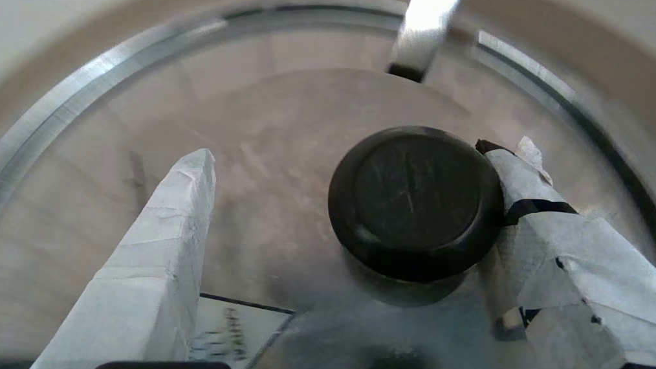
the depth at the surface at (653,87)?
16.7 cm

Please determine how far apart the surface at (491,38) and the surface at (600,333) are.
13.6 cm

Say the depth of the surface at (466,26).
17.9 cm

